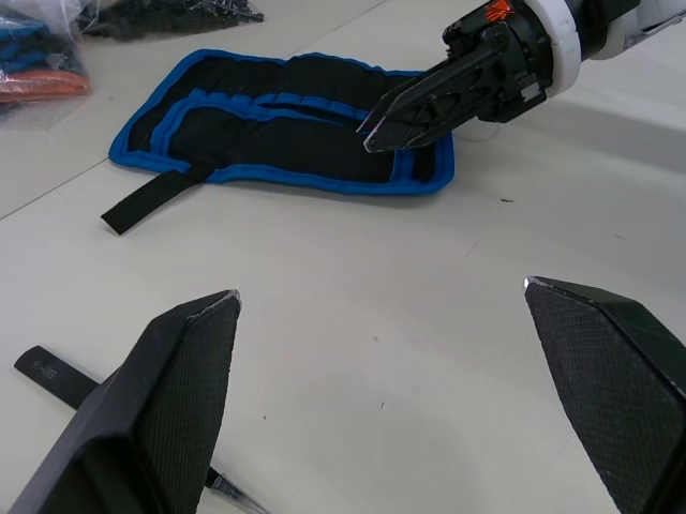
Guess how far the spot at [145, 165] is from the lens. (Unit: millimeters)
263 millimetres.
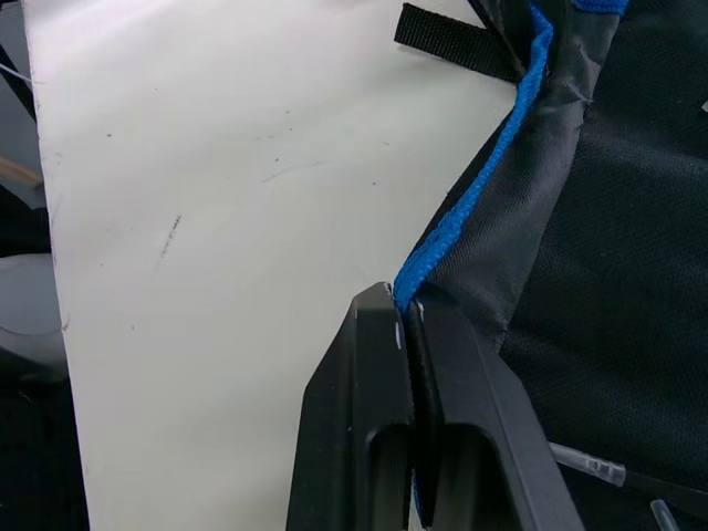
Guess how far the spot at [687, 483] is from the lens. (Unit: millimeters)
95 millimetres.
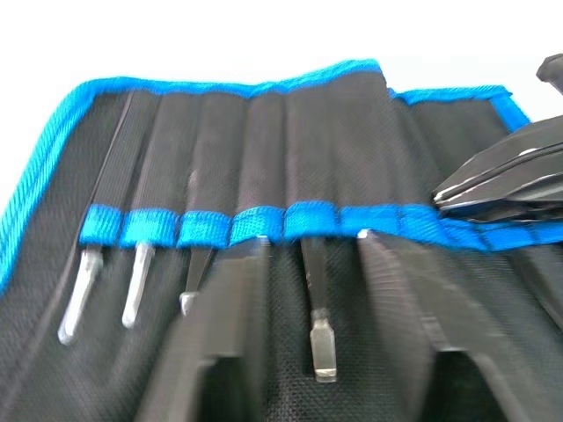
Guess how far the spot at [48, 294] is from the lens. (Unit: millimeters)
99 millimetres.
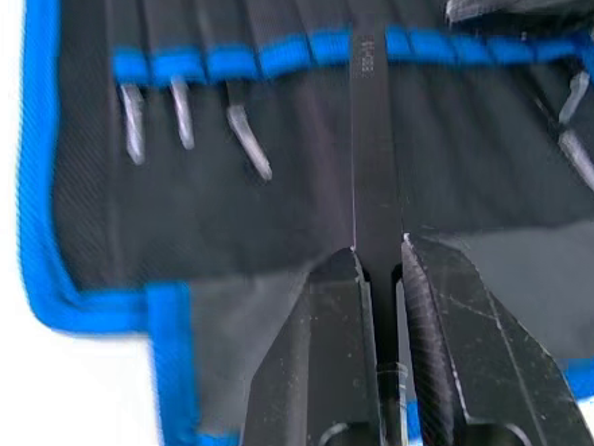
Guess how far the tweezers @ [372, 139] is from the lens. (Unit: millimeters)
119 millimetres.
